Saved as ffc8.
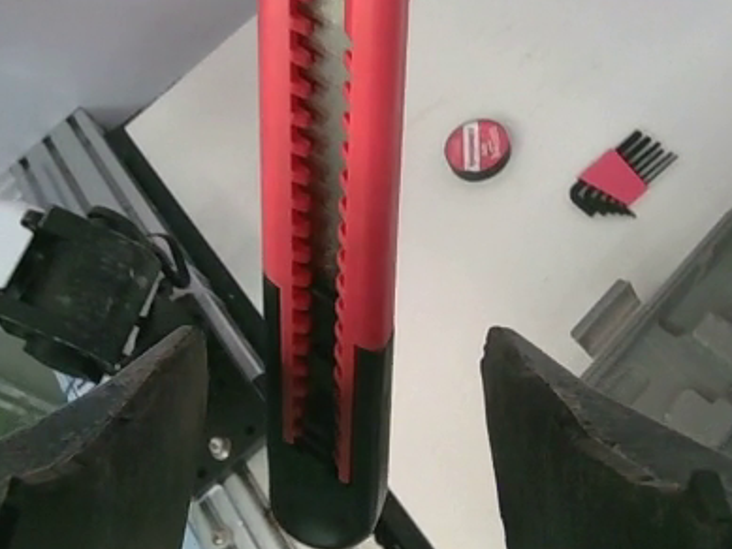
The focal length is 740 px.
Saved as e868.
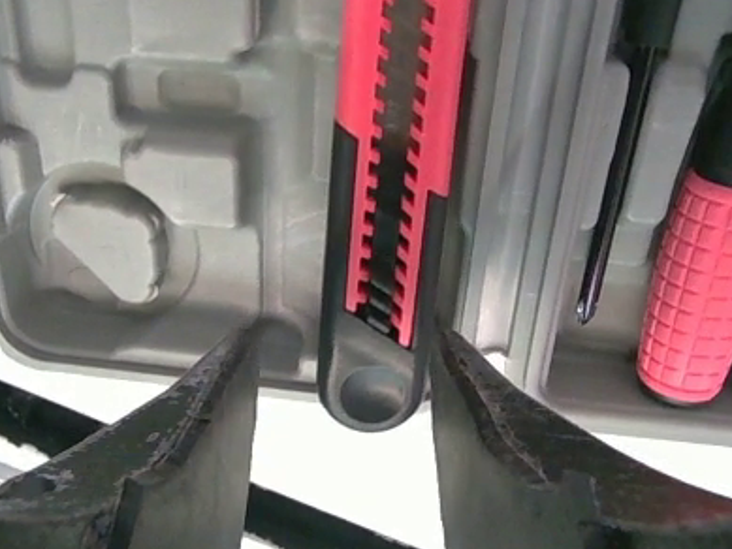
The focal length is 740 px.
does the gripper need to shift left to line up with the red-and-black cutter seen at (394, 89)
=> No
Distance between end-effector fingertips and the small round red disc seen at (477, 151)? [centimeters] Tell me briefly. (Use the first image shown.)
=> 35.6 cm from the fingertips.
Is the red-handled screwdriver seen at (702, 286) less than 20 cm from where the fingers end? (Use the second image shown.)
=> Yes
